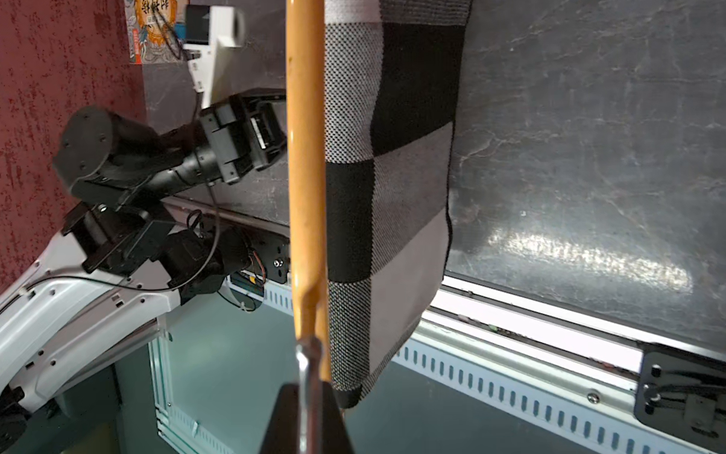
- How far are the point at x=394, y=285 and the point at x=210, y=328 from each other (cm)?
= 55.9
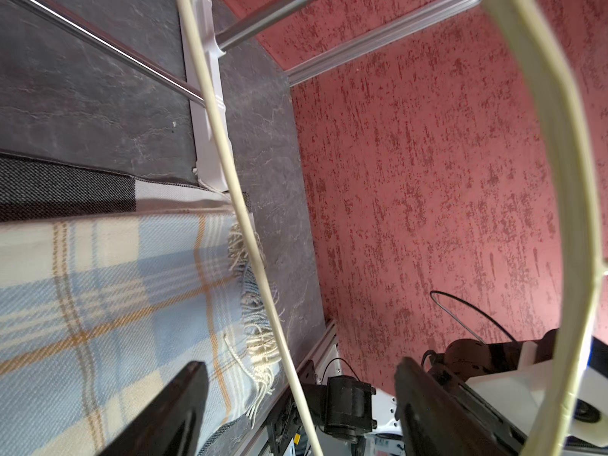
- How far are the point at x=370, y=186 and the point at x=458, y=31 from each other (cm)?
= 41.6
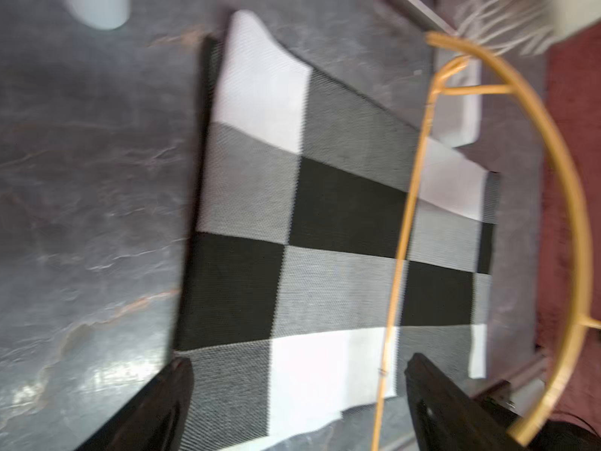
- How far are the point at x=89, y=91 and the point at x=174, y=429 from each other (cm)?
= 17.8
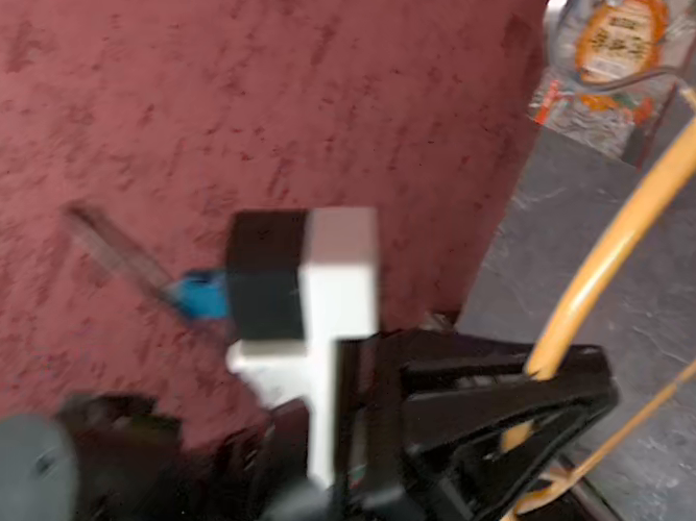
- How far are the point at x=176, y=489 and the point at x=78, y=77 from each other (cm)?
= 46.2
